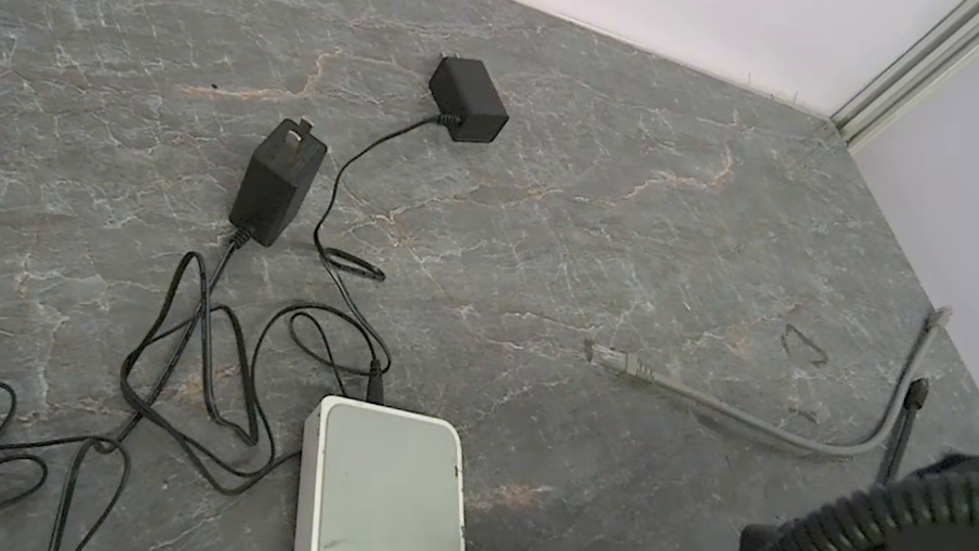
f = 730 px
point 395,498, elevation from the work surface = 1 inch
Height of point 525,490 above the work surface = 0 inches
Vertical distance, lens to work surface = 12 inches
